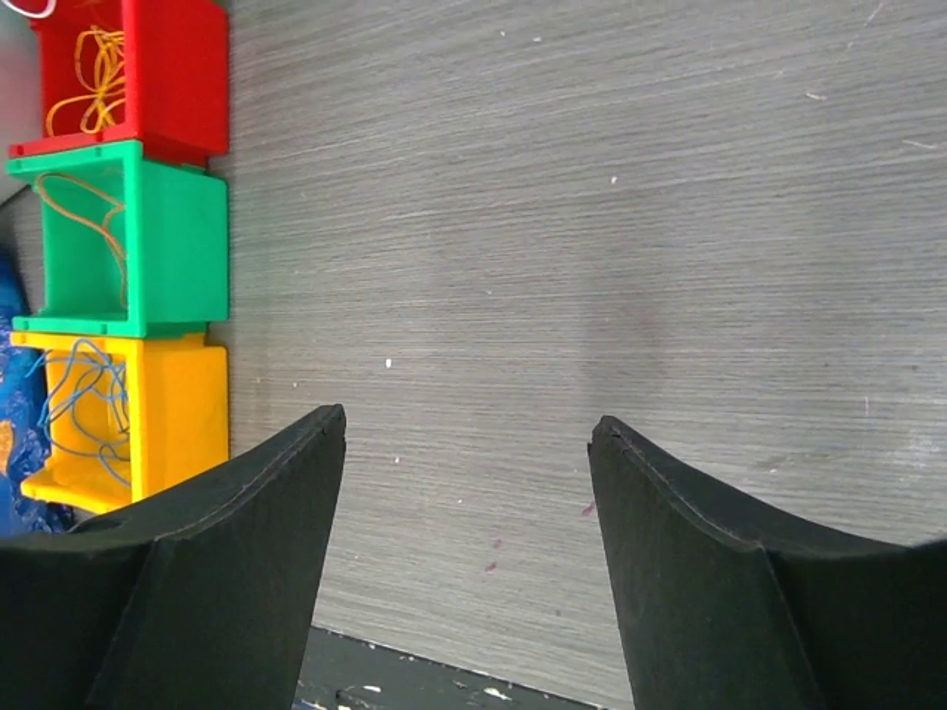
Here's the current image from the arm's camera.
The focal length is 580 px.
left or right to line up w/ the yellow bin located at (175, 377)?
left
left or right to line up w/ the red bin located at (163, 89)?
left
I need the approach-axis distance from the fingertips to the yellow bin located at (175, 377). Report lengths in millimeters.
about 150 millimeters
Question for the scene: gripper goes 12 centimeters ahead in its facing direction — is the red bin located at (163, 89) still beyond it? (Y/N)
Y
